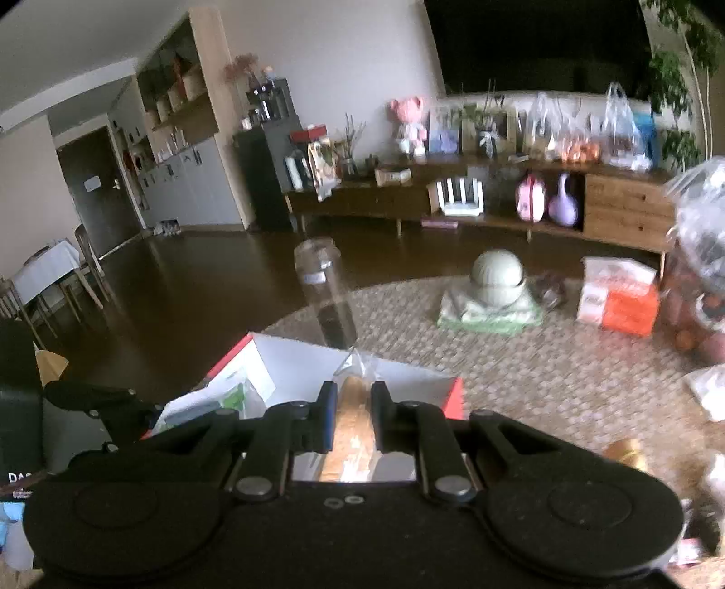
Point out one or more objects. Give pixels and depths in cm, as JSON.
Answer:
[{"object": "box", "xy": [290, 367], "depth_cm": 42.6}]

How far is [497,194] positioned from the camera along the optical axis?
176.8 cm

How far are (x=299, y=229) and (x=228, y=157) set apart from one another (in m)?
0.99

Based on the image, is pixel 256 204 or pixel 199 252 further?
pixel 199 252

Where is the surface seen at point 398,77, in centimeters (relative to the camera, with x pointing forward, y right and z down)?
(172.1, 26.8, -142.8)

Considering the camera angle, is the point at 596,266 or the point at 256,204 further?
the point at 256,204

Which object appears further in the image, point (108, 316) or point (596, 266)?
point (108, 316)

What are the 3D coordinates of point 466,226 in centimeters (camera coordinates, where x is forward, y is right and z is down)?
(197.9, 68.8, -51.5)

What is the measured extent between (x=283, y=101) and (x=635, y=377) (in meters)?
2.73

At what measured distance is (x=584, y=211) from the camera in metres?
1.32

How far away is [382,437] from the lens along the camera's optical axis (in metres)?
0.09

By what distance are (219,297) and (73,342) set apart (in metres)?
1.56

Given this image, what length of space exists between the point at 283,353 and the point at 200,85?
319.2cm

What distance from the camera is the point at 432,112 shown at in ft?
5.73

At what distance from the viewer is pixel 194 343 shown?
1682 millimetres

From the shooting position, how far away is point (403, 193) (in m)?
1.86

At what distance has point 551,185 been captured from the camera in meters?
1.39

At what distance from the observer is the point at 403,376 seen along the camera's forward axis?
32.9 cm
